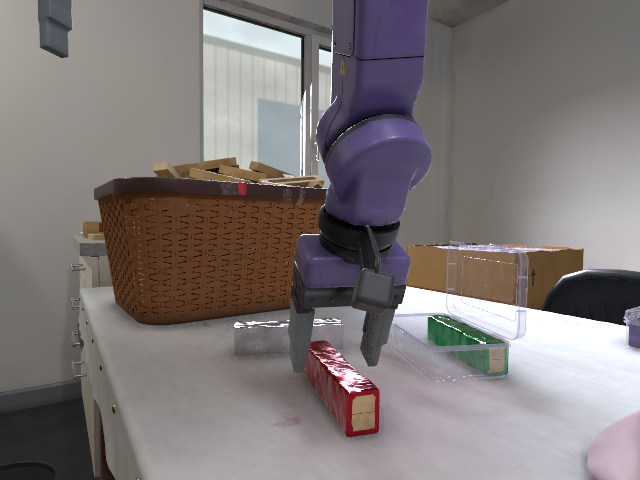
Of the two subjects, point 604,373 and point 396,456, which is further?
point 604,373

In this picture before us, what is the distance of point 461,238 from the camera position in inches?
141.81

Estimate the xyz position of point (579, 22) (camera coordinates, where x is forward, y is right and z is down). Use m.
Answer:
(2.770, 1.765, -1.480)

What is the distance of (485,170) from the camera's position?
339.1 centimetres

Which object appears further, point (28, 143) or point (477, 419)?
point (28, 143)

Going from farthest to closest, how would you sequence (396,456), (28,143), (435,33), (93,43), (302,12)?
(435,33), (302,12), (93,43), (28,143), (396,456)

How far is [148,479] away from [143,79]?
2428mm

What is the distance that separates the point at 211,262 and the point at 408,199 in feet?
9.472

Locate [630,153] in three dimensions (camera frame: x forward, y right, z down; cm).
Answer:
(253.5, 193.3, -53.9)

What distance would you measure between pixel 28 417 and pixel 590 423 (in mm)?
2368

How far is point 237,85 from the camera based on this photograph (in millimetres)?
4414

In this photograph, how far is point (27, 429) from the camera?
1829mm

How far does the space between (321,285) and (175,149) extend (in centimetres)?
229.2

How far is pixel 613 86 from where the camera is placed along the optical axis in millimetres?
2607

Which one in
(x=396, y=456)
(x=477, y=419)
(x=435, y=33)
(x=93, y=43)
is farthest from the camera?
(x=435, y=33)

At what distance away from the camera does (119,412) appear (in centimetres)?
40.3

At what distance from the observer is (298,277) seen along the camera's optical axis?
0.362 meters

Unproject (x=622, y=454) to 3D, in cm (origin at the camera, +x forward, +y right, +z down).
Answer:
(26.5, 19.7, 13.9)

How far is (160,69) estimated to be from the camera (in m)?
2.333

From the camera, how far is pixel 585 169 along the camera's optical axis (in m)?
2.751

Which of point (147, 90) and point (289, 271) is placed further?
point (147, 90)

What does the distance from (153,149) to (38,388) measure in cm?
138.0

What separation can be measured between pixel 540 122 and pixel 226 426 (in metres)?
3.311
